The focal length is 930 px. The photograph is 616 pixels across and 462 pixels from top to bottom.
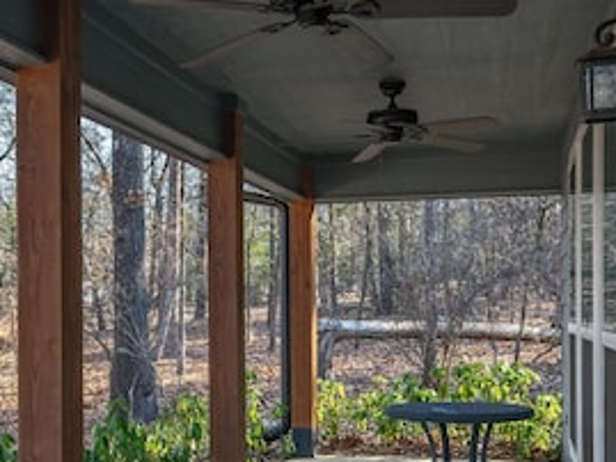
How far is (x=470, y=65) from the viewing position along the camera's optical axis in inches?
212

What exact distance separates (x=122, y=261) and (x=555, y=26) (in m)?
4.98

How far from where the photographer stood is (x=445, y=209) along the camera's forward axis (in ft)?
40.3

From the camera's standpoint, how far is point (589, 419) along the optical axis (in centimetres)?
517

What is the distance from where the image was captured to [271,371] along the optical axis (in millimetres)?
13060

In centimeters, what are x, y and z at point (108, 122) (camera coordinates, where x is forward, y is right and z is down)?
(450, -97, -53)

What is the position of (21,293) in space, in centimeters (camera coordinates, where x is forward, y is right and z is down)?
(337, -107, 23)

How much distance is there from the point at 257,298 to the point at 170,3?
42.7ft

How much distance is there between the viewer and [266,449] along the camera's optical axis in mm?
7540

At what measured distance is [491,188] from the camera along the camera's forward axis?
26.0 ft

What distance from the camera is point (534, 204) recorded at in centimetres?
1201

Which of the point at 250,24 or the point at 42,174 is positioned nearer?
the point at 42,174

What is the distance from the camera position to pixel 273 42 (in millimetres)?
4671

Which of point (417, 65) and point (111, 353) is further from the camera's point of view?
point (111, 353)

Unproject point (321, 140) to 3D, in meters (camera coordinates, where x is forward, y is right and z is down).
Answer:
(7.36, 0.09, -0.69)

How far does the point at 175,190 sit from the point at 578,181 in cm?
506

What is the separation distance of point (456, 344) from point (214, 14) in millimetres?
8004

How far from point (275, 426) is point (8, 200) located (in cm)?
432

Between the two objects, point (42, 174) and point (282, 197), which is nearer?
point (42, 174)

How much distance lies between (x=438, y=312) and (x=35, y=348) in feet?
27.1

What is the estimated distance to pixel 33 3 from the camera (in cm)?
332

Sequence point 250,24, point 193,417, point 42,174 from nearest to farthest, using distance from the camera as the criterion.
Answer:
1. point 42,174
2. point 250,24
3. point 193,417

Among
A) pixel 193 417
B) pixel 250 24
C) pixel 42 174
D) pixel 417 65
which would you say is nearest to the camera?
pixel 42 174
